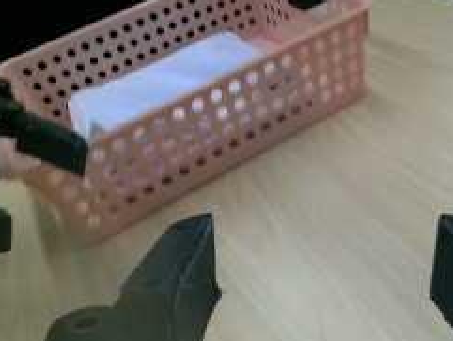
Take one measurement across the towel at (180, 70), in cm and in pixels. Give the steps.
True size ≈ 18.9 cm
Edges: (71, 120), (245, 41)
Size in the image = √((245 − 71)² + (120 − 41)²) = 191 px
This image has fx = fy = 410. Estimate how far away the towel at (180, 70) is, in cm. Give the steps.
Depth = focal length × true size ÷ size in the image = 410 × 18.9 ÷ 191 = 40.6 cm
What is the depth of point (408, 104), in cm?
35.4
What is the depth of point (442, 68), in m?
0.379
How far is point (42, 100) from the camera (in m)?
0.411
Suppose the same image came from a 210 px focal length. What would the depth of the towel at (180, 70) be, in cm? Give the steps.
Depth = focal length × true size ÷ size in the image = 210 × 18.9 ÷ 191 = 20.8 cm
